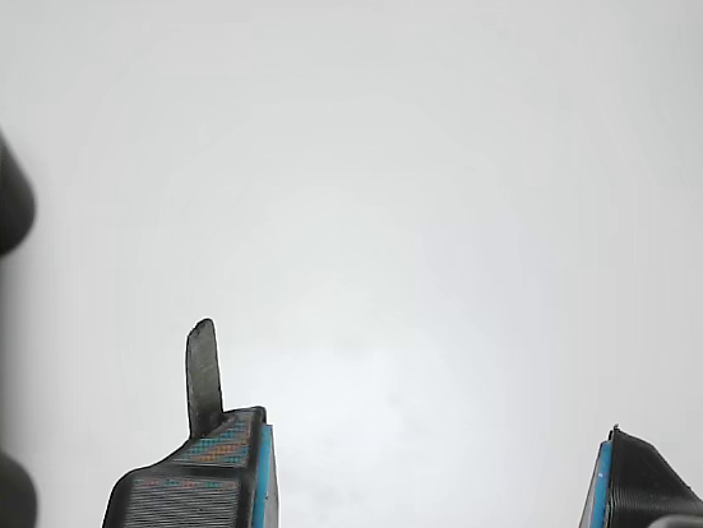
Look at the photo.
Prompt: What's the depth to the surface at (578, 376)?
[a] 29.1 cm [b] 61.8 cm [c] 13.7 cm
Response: a

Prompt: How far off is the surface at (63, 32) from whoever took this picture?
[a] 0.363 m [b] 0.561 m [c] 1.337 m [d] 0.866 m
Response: a

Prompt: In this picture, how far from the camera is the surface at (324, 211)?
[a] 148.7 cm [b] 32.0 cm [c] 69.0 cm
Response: b

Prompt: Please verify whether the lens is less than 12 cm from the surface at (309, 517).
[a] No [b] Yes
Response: a

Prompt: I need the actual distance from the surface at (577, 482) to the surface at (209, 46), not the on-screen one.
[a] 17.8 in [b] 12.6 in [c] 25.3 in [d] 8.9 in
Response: d

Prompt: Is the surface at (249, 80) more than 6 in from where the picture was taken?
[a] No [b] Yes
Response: b

